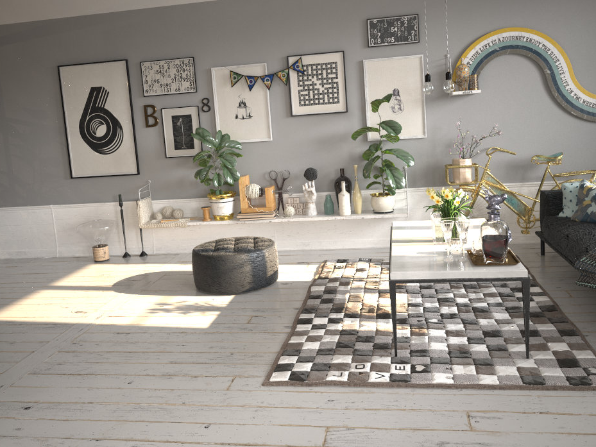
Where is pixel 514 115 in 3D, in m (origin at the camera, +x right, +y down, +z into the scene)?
(2.07, -1.04, 5.40)

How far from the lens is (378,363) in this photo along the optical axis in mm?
3135

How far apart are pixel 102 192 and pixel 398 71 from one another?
3442 mm

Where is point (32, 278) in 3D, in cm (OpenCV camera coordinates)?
(-260, 54, 559)

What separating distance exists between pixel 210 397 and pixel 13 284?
3383 mm

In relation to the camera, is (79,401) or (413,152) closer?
(79,401)

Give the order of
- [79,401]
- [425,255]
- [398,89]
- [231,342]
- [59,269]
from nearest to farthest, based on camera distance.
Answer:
[79,401]
[425,255]
[231,342]
[398,89]
[59,269]

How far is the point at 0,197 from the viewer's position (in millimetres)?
6498

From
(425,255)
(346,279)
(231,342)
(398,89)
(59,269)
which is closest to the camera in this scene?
(425,255)

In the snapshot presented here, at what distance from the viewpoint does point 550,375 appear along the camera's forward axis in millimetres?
2895

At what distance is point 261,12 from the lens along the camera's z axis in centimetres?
560

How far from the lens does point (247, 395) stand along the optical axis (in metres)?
2.95

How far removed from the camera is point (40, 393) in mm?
3132

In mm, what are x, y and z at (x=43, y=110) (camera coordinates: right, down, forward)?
(-2816, -1251, 6203)

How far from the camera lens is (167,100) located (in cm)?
594

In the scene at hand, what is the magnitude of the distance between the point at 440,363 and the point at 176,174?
12.7 feet

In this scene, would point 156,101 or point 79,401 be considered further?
point 156,101

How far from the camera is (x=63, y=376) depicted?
3.33 m

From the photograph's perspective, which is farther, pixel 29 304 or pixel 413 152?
pixel 413 152

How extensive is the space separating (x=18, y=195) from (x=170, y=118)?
2060 mm

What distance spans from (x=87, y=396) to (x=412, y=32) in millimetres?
4231

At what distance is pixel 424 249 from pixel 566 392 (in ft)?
3.72

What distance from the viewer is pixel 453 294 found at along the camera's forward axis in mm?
4198
